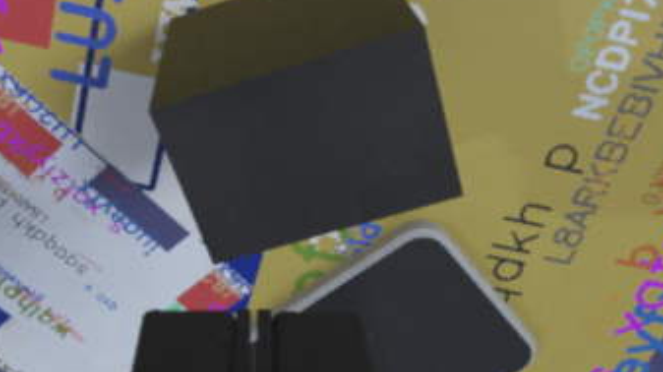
Is it a move to the right to line the TCP up with the spot at (122, 270)?
Answer:
nope
Robot, is the block under 4 cm from your finger tips?
Answer:
nope
how far ahead of the gripper tips is the spot at (122, 270) along its axis
Report lengths in cm.
Answer:
11.1
